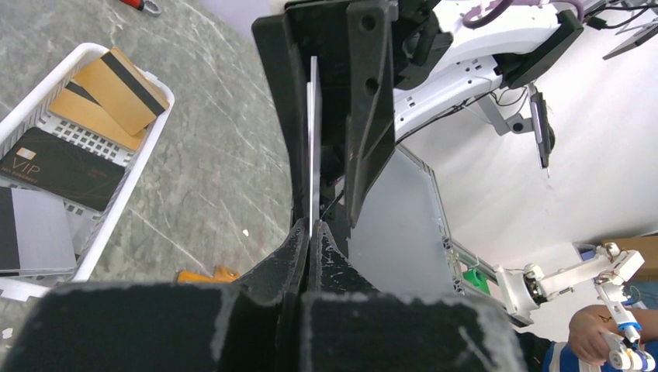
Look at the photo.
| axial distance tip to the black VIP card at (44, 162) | 12.6 cm |
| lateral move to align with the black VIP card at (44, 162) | 25.4 cm to the left |
